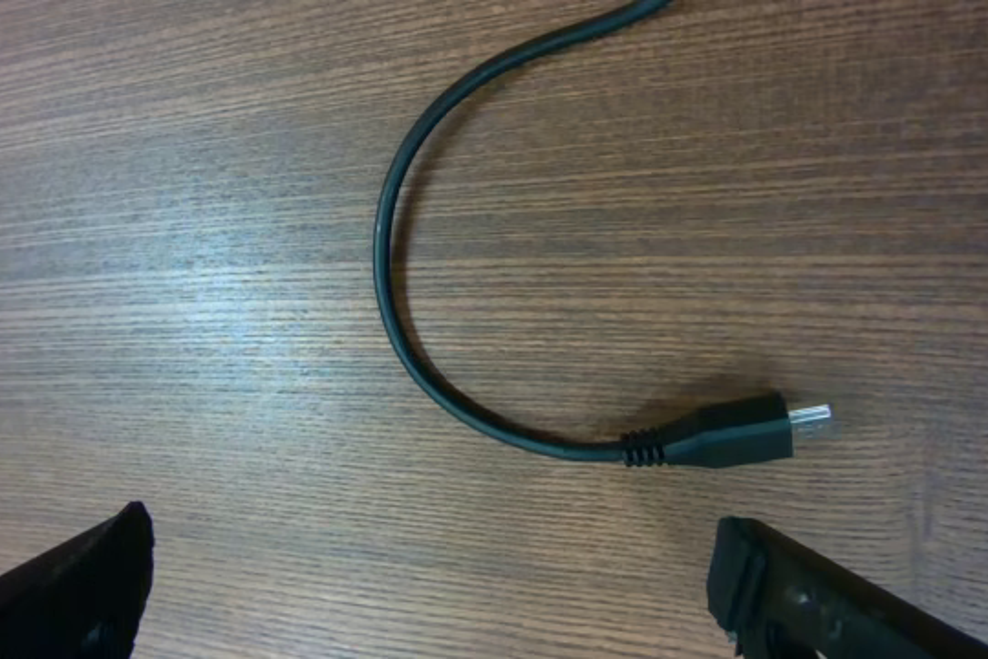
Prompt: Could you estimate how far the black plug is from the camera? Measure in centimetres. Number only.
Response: 15.2

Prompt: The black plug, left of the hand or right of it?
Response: right

